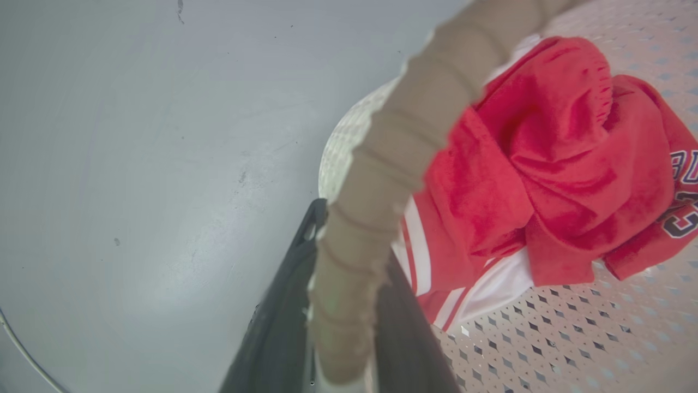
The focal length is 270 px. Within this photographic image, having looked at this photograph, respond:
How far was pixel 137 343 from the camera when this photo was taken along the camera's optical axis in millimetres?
438

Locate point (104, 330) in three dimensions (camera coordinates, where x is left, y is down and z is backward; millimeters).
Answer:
(407, 240, -428)

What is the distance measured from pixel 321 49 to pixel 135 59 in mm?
278

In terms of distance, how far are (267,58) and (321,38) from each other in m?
0.092

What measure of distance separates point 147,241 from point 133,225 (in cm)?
3.4

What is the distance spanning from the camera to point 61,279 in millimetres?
410

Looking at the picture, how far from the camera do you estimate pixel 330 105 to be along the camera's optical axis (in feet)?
1.434

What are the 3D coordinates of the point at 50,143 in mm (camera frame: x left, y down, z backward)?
(466, -69, -399)

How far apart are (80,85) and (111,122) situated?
0.076 meters

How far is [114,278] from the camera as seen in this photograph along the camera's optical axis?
16.60 inches

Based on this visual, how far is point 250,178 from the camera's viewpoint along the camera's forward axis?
0.435 m

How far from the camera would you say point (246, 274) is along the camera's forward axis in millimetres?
444

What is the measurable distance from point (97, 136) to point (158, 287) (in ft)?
0.844

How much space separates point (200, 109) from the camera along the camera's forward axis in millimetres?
419

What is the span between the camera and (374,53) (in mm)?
430

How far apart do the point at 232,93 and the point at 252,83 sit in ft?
0.117

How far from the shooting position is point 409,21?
43.1 centimetres

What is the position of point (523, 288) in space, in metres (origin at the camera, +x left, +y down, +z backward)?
(-0.167, 0.096, -0.249)
